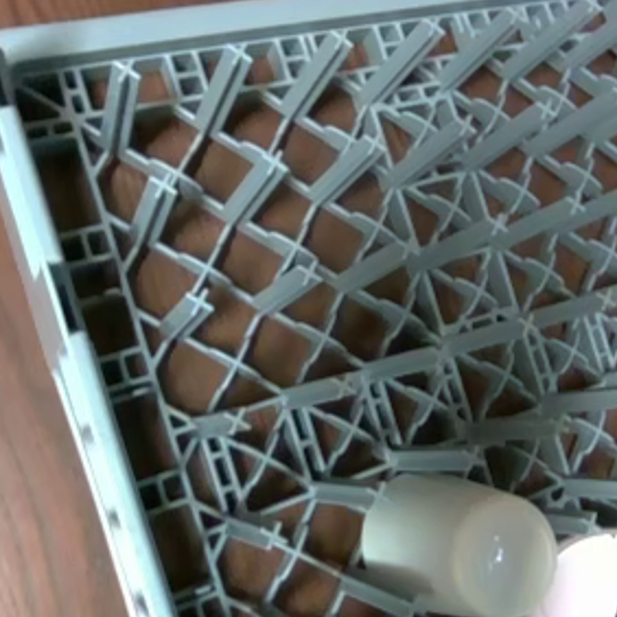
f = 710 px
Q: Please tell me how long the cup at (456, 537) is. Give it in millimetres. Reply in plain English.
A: At its longest, the cup at (456, 537) measures roughly 101 millimetres.
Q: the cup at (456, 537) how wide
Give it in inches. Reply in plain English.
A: The width across the cup at (456, 537) works out to 2.5 inches.
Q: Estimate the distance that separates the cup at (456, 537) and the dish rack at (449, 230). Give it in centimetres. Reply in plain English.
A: Going straight from the cup at (456, 537) to the dish rack at (449, 230) covers 20.5 centimetres.
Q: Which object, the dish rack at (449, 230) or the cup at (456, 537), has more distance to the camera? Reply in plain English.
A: Of the dish rack at (449, 230) and the cup at (456, 537), the more remote from the camera is the dish rack.
